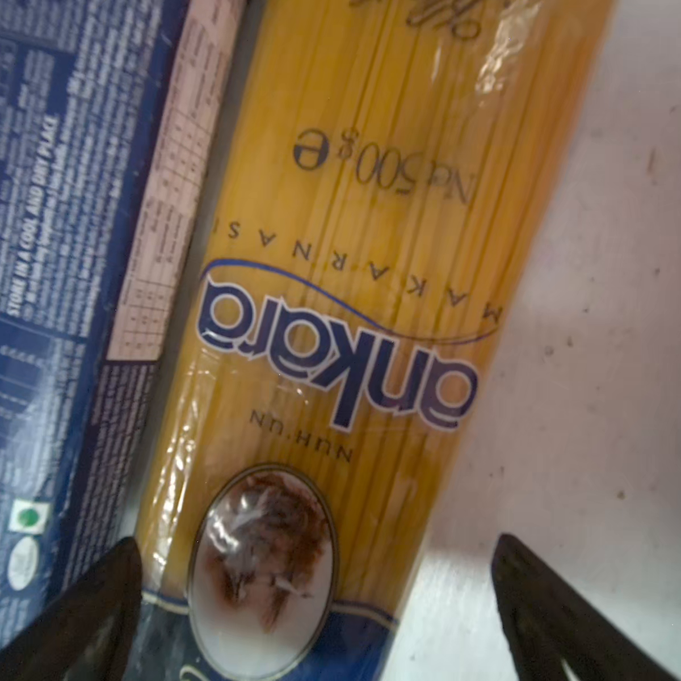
Question: how far is the hand from the ankara bag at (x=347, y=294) at the finger tips
Use a full sentence.
Answer: The distance from the fingertips to the ankara bag is 62 millimeters.

